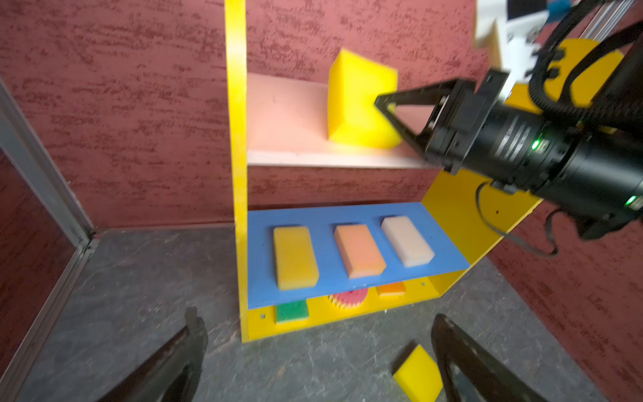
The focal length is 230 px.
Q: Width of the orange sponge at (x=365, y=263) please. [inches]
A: Approx. 3.0 inches
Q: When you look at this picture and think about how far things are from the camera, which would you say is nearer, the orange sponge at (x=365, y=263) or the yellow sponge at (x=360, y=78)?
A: The yellow sponge
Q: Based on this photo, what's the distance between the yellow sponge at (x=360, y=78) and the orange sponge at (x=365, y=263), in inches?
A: Approx. 11.9 inches
